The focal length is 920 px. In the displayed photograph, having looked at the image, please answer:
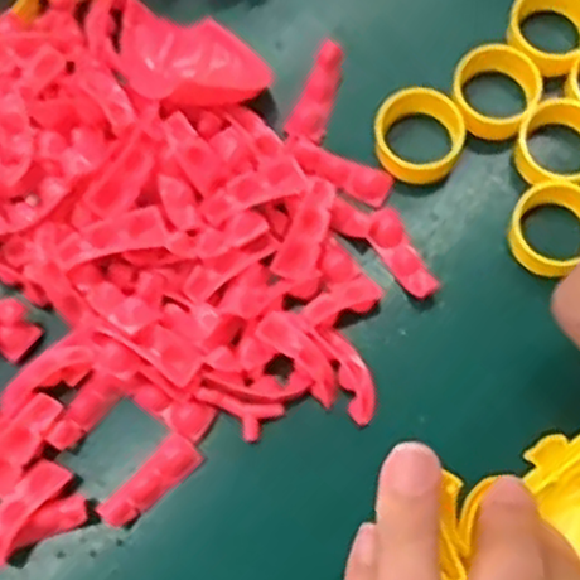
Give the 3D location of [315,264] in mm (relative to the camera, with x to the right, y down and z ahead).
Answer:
(7, -7, 259)

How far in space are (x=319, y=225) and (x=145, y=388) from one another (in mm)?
66

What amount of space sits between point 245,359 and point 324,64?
0.304 feet

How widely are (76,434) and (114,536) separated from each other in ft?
0.096

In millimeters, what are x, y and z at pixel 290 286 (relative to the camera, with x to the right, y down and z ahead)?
(0, -1, 260)

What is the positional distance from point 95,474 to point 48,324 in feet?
0.148

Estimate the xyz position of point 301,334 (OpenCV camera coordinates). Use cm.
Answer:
(0.3, 1.2, 25.0)

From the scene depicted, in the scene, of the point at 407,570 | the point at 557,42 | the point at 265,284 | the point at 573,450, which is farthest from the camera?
the point at 557,42

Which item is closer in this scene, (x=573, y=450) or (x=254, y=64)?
(x=573, y=450)

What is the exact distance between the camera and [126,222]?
9.91 inches

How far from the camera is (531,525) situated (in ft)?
0.716

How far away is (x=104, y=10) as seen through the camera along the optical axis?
0.288m

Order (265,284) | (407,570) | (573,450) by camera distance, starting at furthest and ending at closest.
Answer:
(265,284) > (573,450) > (407,570)

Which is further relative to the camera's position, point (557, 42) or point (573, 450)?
point (557, 42)

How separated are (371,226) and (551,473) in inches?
3.36

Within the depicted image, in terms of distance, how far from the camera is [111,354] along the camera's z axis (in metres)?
0.247

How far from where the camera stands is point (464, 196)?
0.895ft

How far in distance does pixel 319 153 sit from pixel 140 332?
74 mm

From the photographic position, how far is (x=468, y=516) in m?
0.232

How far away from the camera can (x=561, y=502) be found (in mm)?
238

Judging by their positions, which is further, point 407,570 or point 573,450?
point 573,450

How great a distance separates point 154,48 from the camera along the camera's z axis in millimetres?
282

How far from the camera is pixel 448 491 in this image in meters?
0.217
